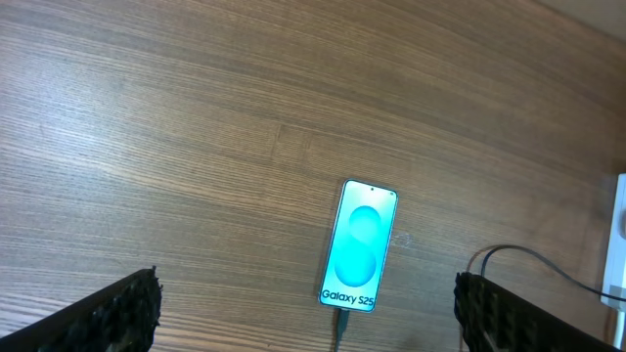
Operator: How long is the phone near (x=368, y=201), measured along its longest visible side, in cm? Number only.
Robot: 14.6
